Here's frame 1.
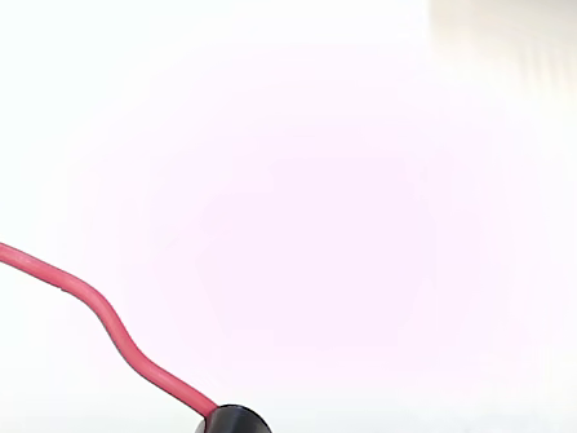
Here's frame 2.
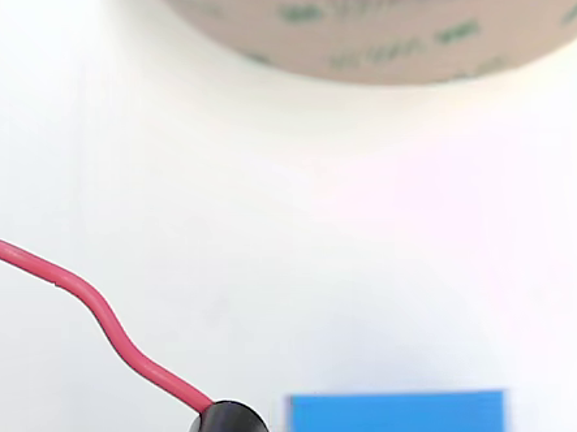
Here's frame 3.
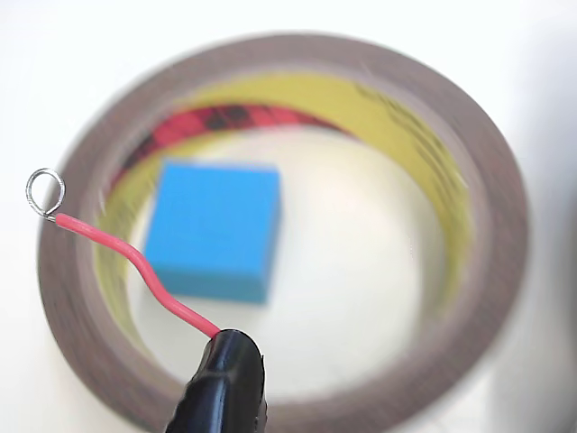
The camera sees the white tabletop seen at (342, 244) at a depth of 11.4 in.
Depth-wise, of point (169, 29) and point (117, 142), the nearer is point (117, 142).
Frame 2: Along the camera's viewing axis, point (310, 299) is 10.5 in out.
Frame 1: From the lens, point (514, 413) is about 9.2 in away.
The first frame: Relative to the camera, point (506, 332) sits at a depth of 9.7 in.
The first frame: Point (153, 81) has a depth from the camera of 11.1 in.
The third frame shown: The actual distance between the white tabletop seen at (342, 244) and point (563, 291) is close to 4.4 in.
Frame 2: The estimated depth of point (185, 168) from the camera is 11.3 in.
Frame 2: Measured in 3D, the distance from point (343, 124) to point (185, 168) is 2.1 in.
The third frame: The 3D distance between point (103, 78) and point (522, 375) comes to 10.7 in.
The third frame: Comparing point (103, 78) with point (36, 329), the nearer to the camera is point (36, 329).
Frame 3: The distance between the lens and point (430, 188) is 11.6 in.
